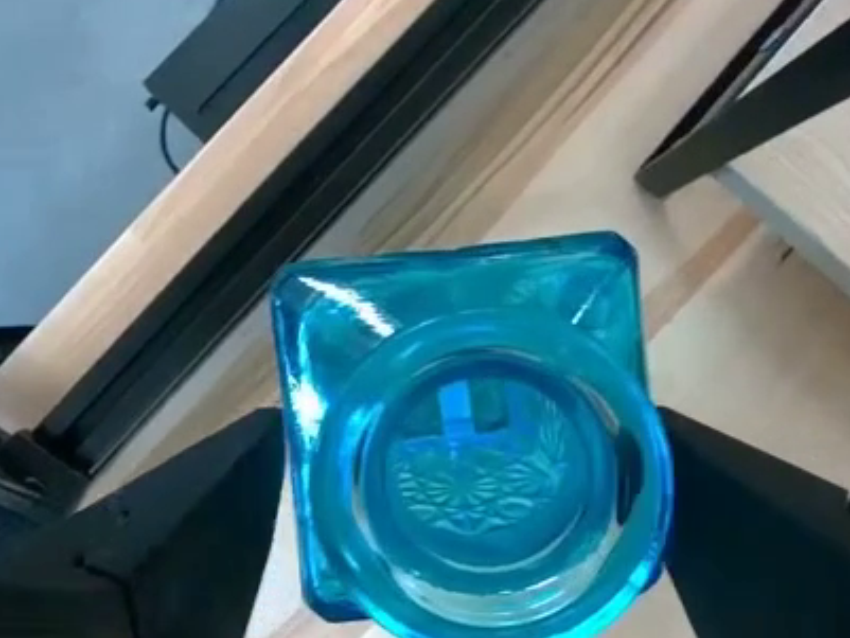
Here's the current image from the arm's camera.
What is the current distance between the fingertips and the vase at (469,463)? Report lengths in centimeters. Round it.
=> 2 cm.
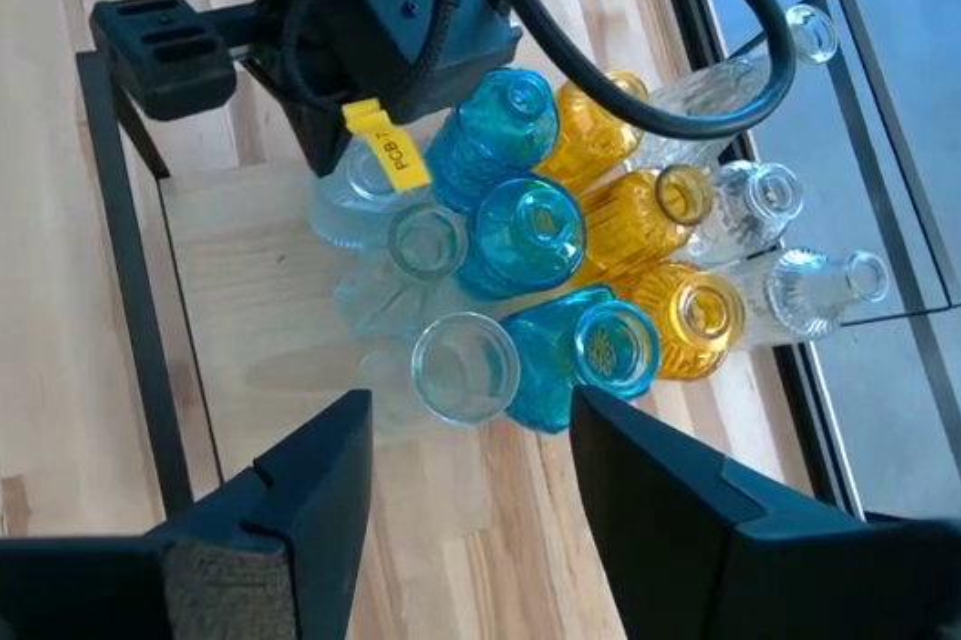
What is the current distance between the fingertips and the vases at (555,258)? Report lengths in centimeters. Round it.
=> 22 cm.
